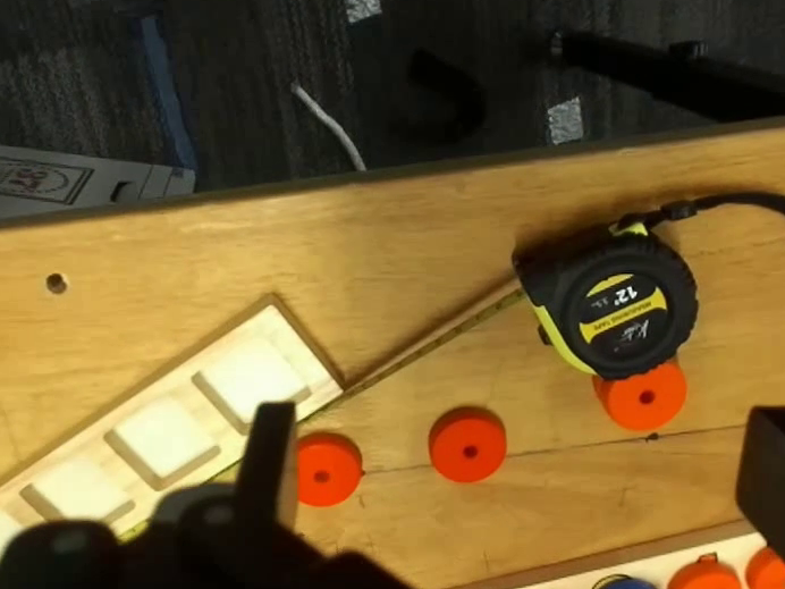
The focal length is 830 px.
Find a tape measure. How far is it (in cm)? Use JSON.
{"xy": [607, 280], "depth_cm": 33.5}
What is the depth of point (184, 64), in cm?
118.6
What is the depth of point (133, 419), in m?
0.381
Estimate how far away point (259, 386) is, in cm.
37.7
